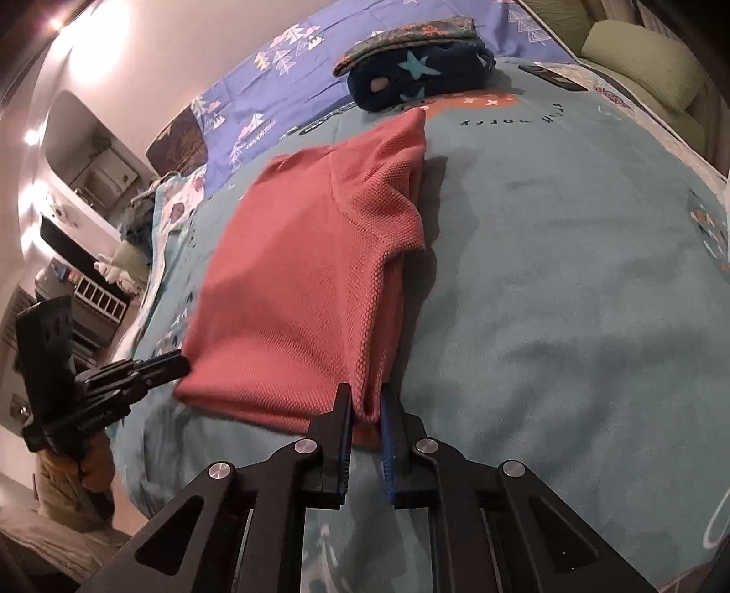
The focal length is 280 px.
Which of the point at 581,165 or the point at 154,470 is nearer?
the point at 581,165

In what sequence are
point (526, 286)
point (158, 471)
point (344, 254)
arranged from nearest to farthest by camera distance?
point (526, 286)
point (344, 254)
point (158, 471)

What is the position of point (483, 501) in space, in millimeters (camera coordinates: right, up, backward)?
(32, -49, -60)

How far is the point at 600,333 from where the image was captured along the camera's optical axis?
89 millimetres

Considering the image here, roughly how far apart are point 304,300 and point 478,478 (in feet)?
0.383

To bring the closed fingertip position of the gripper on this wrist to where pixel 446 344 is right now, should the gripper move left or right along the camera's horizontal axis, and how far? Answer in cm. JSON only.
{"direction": "right", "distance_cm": 3.4}

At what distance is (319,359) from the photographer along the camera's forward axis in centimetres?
13.3

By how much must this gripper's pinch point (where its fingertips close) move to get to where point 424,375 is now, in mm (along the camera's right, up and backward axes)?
(24, 13, 9)

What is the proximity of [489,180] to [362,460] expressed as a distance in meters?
0.181

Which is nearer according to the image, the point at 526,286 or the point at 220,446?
the point at 526,286

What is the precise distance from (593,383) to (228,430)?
20.2 centimetres

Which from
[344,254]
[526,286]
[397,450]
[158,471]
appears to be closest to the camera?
[397,450]

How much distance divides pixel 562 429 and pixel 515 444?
20mm

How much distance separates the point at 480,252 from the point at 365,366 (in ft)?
0.278

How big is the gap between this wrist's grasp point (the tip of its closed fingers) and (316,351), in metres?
0.034

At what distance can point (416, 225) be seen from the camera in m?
0.139

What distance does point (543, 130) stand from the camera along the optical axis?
16.7 cm

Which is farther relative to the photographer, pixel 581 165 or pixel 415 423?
pixel 581 165

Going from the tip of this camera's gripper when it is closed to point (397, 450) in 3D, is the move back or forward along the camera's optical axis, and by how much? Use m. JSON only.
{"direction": "back", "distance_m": 0.054}

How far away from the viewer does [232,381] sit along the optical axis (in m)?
0.154

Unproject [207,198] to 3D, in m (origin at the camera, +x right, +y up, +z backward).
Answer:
(-0.651, 0.502, -0.936)

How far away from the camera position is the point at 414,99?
0.296 meters

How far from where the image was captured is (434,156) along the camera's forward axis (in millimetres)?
197

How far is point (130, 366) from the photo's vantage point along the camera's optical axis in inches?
7.08

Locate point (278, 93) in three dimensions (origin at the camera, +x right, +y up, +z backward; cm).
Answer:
(-35.1, 89.6, -79.4)

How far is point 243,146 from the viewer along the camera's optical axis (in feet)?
2.818

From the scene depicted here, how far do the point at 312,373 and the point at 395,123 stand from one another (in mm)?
200
